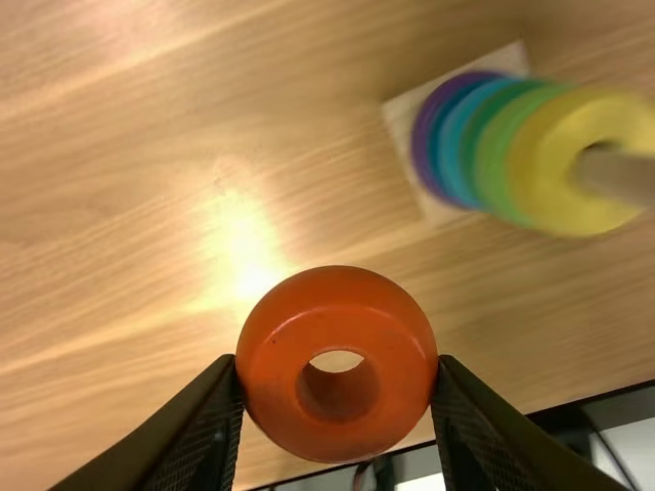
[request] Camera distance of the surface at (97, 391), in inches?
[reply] 12.4
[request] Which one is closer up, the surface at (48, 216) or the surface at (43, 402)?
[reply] surface at (48, 216)
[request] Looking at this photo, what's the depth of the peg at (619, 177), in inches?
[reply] 4.3
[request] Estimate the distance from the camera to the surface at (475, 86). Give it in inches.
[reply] 7.5
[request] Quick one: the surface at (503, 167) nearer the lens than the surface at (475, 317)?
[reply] Yes.
